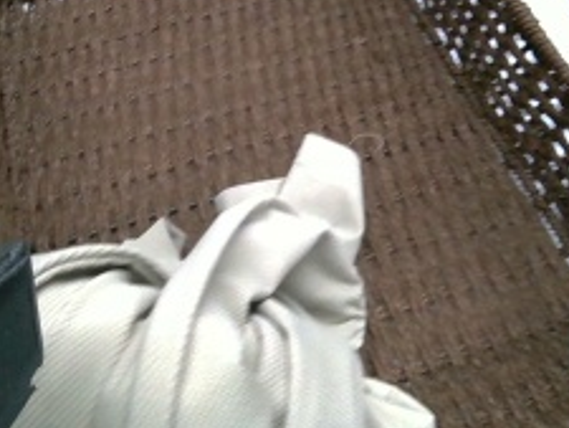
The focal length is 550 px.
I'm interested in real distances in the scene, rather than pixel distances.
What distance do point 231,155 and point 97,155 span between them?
72mm

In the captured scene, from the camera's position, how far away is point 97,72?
1.035 feet

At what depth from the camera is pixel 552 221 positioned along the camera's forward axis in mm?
273

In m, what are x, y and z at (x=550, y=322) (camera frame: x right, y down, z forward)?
(0.118, 0.049, 0.251)

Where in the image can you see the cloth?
(244,365)

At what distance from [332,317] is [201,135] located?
0.136 metres

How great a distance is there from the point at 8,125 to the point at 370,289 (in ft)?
0.702

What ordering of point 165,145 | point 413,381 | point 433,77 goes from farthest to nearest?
point 433,77 → point 165,145 → point 413,381

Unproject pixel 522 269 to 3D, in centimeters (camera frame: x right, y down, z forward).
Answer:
(11.0, 2.6, 26.3)

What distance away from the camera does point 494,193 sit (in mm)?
282

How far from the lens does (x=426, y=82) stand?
0.317m

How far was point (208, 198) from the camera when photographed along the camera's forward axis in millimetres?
276

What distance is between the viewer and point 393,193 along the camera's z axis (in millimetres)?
282

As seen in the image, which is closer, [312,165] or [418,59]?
[312,165]

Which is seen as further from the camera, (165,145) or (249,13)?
(249,13)

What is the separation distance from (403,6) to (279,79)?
9.6 cm

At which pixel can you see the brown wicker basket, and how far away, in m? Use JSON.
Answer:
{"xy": [494, 84], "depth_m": 0.290}

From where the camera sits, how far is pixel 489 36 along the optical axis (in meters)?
0.285

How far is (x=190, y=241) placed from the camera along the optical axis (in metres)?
0.263
